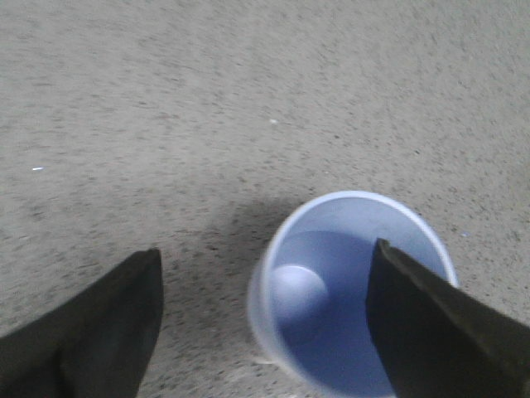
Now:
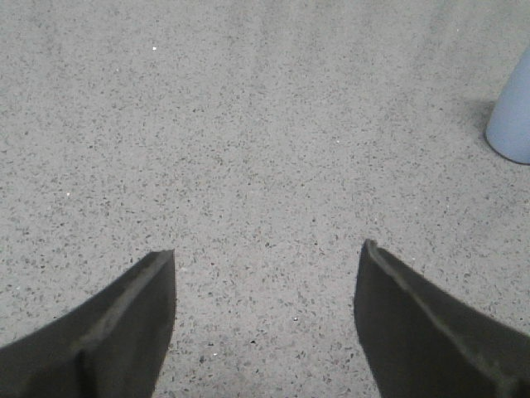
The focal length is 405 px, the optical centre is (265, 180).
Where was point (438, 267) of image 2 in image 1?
out of view
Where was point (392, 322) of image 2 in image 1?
on the gripper
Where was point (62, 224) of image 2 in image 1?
out of view
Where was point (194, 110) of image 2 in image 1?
hidden
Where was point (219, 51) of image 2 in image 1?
[145, 158]
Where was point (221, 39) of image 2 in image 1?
[148, 126]
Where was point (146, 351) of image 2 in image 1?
on the gripper
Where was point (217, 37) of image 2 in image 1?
[142, 122]
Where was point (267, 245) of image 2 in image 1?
out of view
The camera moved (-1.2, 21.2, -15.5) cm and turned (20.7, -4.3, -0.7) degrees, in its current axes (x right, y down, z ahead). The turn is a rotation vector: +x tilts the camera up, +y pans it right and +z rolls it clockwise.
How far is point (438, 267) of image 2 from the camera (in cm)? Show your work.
In image 1: out of view, so can't triangulate
Estimated depth ≈ 28.0 cm
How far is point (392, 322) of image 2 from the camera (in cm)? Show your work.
In image 1: it moves with the camera, so can't triangulate
Estimated depth ≈ 9.5 cm
